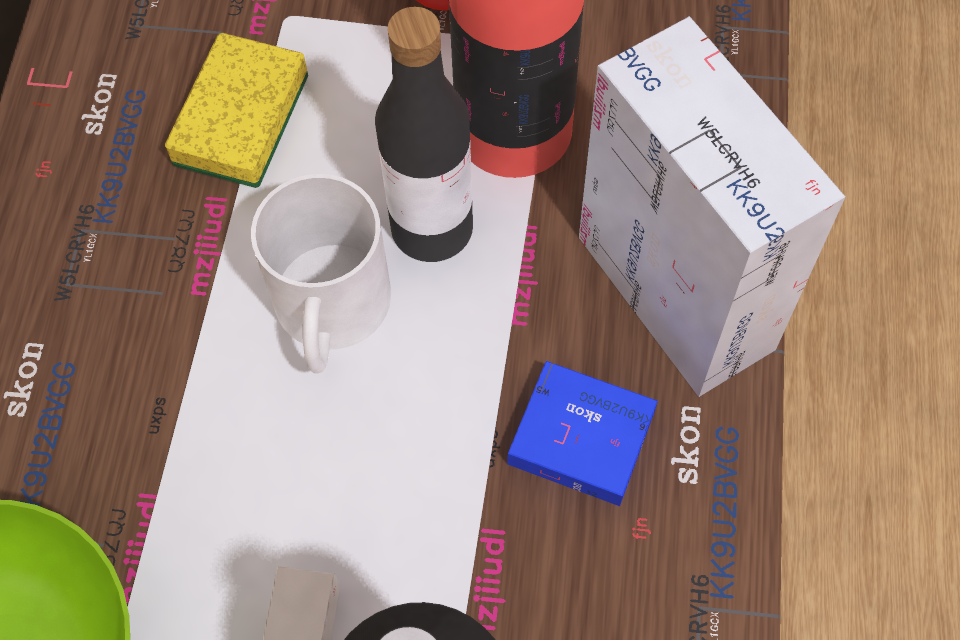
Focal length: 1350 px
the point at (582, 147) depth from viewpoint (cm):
101.0
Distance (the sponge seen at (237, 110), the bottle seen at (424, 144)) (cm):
21.8
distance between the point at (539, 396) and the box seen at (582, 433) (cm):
3.8
